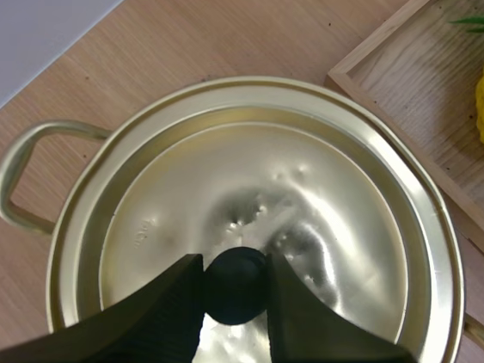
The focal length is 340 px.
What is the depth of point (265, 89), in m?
0.145
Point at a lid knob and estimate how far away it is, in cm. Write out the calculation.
Location: (235, 284)
Edges: (235, 248), (235, 324)
Size in the image = 324 - 248 = 76 px
Physical size: about 2.7 cm
Distance from the camera = focal length * physical size / size in the image = 340 * 2.7 / 76 = 12.1 cm
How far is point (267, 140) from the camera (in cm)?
14.7
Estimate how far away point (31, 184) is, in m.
0.228
